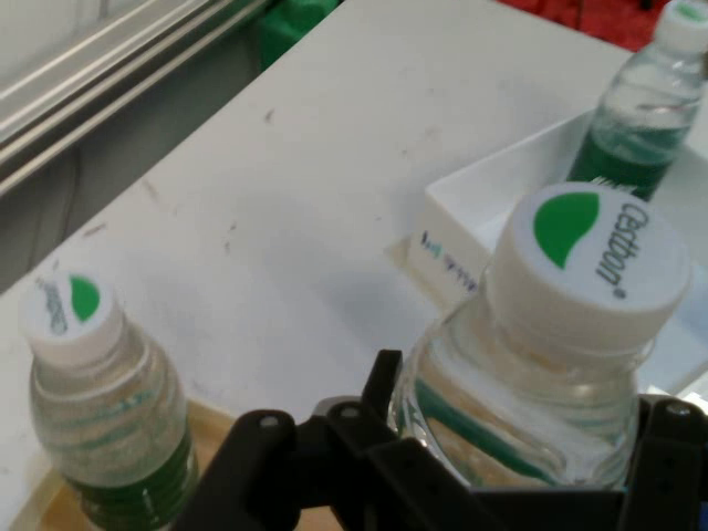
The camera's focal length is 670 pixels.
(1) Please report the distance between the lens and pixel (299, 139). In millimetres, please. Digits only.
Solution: 588
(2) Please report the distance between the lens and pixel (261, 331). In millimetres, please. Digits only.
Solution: 457
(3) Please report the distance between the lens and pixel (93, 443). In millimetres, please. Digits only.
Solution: 266
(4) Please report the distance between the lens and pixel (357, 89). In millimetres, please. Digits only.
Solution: 642
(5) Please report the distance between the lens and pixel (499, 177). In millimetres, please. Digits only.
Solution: 491
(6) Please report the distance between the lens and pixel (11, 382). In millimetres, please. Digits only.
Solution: 422
